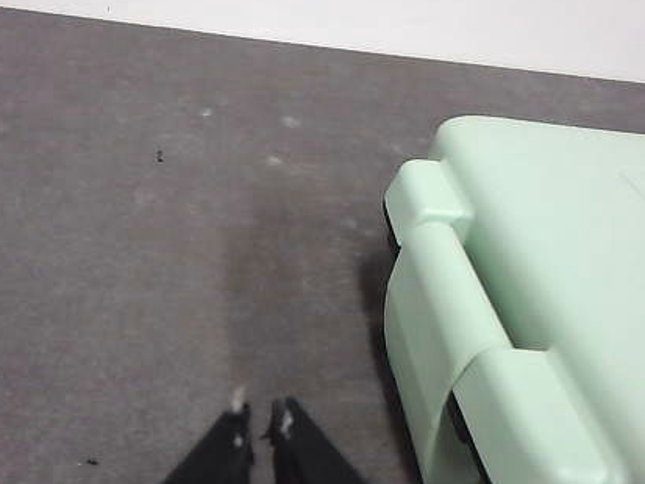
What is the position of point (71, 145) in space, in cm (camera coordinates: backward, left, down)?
(-43.9, 15.9, -6.1)

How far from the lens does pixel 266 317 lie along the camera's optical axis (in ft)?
1.083

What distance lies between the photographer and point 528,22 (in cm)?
72.1

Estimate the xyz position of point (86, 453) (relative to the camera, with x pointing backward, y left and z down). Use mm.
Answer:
(-247, 84, 76)

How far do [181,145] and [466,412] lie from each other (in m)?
0.310

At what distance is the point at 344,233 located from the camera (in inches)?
16.08

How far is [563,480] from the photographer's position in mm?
180

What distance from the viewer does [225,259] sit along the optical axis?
1.194 feet

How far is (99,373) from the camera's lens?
0.917 feet

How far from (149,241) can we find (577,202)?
205 mm

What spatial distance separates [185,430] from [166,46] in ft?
1.485

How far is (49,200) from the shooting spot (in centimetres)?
38.1

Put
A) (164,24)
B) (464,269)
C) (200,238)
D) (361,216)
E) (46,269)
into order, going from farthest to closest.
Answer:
(164,24), (361,216), (200,238), (46,269), (464,269)

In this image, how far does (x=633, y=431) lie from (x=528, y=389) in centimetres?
2.8

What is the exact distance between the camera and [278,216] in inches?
16.18

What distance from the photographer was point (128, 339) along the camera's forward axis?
30.0 centimetres

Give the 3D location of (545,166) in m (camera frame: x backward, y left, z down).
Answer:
(-0.311, -0.094, -0.032)

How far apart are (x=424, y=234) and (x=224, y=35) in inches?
18.57

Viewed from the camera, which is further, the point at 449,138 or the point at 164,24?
the point at 164,24

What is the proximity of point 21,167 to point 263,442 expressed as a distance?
23.9cm

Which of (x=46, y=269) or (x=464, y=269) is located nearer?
(x=464, y=269)

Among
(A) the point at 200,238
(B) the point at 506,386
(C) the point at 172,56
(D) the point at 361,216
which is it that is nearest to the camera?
(B) the point at 506,386

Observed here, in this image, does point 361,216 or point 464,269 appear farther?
point 361,216
